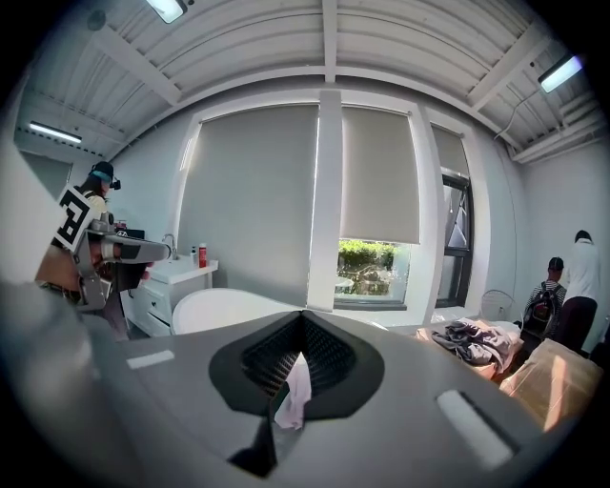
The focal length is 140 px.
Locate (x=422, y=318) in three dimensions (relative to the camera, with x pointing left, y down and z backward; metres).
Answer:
(-1.022, 0.673, -0.957)

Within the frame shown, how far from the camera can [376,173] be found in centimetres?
116.8

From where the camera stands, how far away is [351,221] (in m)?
1.195

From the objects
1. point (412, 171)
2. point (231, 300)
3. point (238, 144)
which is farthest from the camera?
point (238, 144)

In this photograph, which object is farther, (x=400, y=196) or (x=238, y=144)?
(x=238, y=144)

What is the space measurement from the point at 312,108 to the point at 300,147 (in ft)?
1.785

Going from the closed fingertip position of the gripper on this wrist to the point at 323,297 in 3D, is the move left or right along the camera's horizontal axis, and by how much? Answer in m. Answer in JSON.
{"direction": "right", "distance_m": 0.150}

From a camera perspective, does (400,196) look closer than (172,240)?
Yes

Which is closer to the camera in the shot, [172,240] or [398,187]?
[398,187]

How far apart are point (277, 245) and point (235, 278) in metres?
0.535

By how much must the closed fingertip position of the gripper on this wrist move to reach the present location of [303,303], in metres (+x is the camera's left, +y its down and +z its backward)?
(0.004, 0.503, -1.124)

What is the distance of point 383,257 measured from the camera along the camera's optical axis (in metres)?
1.365

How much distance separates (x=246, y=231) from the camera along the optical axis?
1.279 m

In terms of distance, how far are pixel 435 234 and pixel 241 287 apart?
69.83 inches

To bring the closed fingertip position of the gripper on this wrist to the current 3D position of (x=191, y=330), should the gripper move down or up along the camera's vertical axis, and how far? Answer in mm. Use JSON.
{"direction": "down", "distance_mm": 387}

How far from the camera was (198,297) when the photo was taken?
0.775 meters

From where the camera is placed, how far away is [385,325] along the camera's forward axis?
1003 millimetres

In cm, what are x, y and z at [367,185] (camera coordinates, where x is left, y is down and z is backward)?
(-55.6, -49.6, -117.9)

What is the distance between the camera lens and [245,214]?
128.2cm

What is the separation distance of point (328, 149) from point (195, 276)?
1.458 m

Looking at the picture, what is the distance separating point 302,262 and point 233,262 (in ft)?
2.193

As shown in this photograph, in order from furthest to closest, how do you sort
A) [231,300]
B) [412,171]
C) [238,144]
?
1. [238,144]
2. [412,171]
3. [231,300]

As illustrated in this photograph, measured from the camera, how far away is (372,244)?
4.519 feet

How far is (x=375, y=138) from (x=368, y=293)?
61.60 inches

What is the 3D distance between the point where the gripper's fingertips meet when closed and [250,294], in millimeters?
1109

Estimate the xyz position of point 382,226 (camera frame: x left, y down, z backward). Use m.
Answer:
(-0.678, -0.130, -1.168)

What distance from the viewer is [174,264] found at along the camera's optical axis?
0.988 metres
